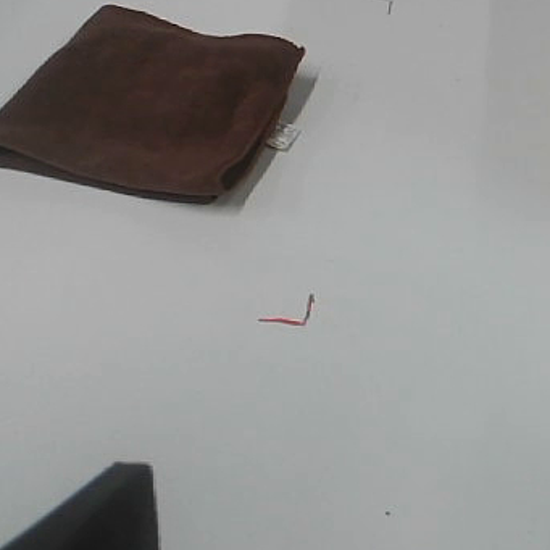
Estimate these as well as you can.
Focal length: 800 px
The gap between the jaw tips and the small white tag at (286, 134) is about 446 mm.
